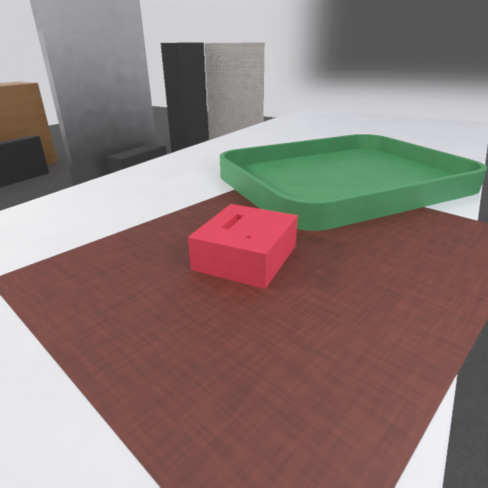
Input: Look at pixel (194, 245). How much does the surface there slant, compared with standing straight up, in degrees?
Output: 0°.
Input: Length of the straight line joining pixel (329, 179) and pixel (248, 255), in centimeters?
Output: 32 centimeters.
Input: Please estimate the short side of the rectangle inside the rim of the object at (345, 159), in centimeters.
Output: 27 centimeters.
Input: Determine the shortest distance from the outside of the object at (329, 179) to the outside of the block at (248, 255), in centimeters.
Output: 4 centimeters.
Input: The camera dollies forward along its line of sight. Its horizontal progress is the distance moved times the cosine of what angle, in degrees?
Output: 28°.
